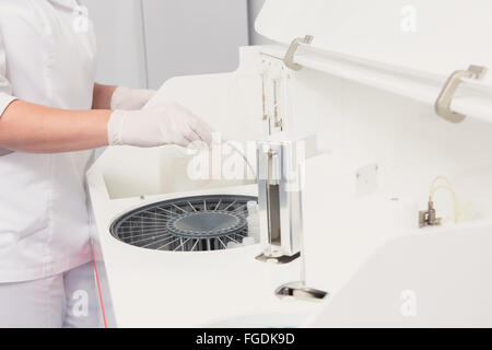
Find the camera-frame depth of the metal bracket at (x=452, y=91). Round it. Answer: 1.3 m.
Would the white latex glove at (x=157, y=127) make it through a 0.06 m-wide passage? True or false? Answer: False.
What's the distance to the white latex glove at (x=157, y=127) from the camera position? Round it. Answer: 1.9 m.
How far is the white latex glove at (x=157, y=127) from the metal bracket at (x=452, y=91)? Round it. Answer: 0.7 m.
